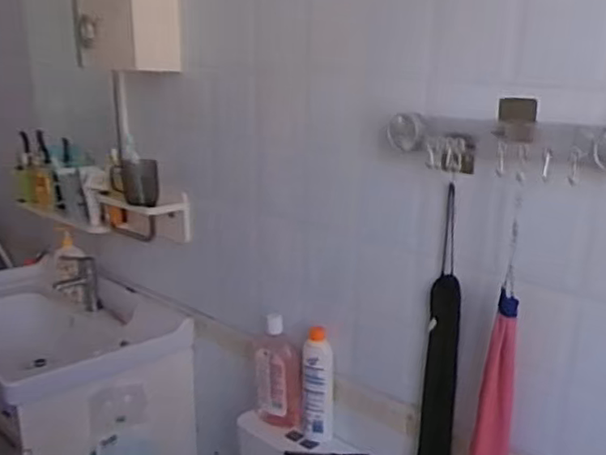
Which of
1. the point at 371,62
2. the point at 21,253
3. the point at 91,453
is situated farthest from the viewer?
the point at 21,253

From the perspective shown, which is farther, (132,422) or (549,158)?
(132,422)

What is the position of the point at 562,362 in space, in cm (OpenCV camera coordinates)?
(39.2, 20.3, 92.4)

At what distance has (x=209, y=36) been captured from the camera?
1.44 metres

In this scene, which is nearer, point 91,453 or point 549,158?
point 549,158

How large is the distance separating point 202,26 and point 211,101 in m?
0.16

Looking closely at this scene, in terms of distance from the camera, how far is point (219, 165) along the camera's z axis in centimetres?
147.6

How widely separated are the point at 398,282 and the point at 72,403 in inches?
32.53

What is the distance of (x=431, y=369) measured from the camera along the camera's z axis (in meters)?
1.13

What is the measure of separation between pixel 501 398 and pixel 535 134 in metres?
0.41

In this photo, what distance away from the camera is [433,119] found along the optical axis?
102.0 cm

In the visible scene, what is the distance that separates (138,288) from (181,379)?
0.31 m

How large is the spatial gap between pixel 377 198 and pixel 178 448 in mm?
890

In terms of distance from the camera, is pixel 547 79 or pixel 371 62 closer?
pixel 547 79

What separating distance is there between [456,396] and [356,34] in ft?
2.17

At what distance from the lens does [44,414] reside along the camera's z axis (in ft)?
4.78

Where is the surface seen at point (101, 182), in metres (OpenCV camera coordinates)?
(-0.497, -0.108, 1.688)

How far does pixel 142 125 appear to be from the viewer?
5.299ft

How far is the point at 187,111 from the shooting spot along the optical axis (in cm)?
154.0

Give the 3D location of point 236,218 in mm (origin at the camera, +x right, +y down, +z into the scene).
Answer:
(-146, -18, 1489)

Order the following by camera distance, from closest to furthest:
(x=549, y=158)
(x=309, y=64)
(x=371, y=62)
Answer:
(x=549, y=158), (x=371, y=62), (x=309, y=64)

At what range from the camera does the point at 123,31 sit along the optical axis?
5.091 feet

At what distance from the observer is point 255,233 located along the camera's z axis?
145.8 centimetres
